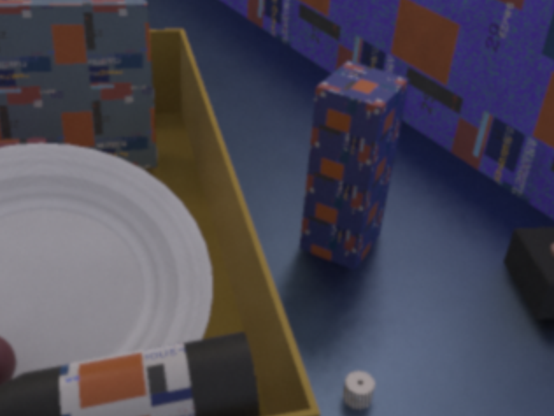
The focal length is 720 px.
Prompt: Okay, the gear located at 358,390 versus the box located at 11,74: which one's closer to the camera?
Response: The gear.

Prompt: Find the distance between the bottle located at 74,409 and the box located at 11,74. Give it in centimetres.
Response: Roughly 45.2 centimeters.

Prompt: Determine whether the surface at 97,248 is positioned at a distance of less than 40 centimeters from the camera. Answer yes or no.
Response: No.

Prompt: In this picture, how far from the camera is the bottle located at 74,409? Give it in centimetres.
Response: Roughly 43.2 centimeters.

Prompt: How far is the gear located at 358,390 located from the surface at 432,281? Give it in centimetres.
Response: Roughly 18.6 centimeters.

